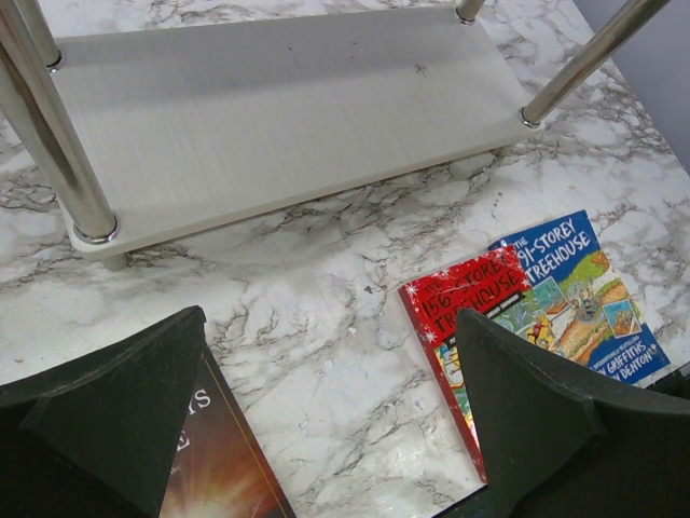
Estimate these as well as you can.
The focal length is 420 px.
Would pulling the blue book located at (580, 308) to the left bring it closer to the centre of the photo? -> yes
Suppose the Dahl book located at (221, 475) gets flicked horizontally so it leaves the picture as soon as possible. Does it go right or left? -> left
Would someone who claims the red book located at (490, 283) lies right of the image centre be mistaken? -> no
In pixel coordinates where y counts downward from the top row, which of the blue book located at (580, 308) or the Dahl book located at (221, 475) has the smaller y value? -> the blue book
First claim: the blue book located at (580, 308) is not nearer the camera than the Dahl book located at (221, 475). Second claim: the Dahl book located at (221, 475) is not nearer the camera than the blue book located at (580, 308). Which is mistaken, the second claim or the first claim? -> the second claim
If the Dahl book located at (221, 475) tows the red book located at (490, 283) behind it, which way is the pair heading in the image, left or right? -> left
